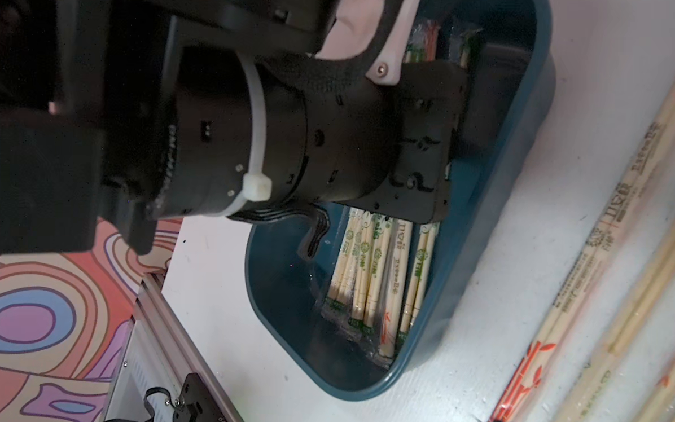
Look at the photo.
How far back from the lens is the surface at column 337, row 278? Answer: 31.6cm
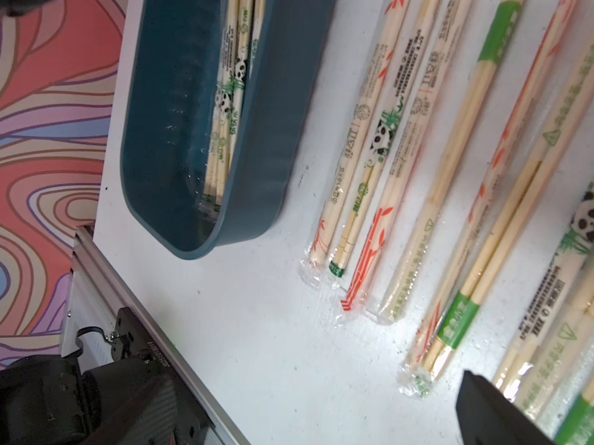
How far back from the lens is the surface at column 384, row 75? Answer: 20.5cm
